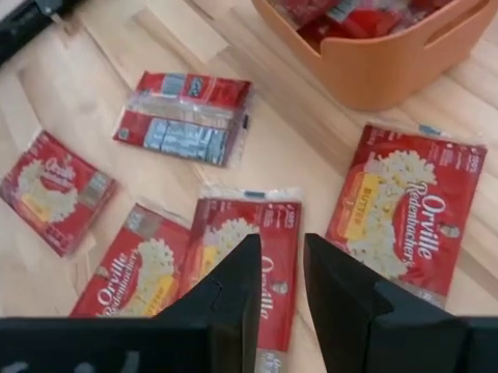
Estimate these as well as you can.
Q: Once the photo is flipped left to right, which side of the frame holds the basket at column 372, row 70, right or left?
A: Left.
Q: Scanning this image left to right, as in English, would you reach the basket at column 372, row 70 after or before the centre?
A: After.
